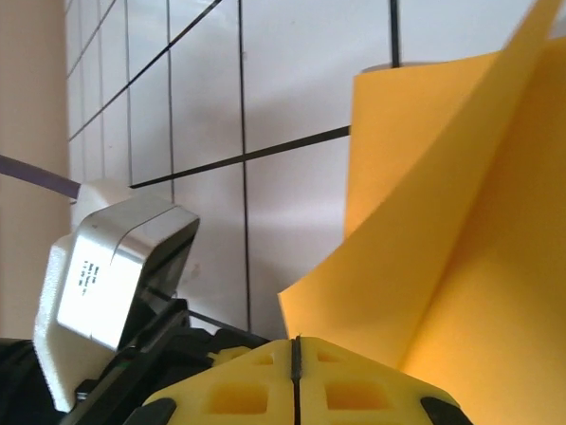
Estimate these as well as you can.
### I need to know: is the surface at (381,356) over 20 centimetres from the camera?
No.

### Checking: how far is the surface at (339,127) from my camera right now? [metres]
0.155 metres from the camera.

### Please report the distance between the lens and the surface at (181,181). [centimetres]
Looks like 27.6 centimetres.

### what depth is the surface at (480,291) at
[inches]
It's roughly 4.4 inches from the lens.

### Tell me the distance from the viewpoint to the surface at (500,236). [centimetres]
10.7 centimetres, roughly.

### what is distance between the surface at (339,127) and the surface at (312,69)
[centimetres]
Just about 3.3 centimetres.

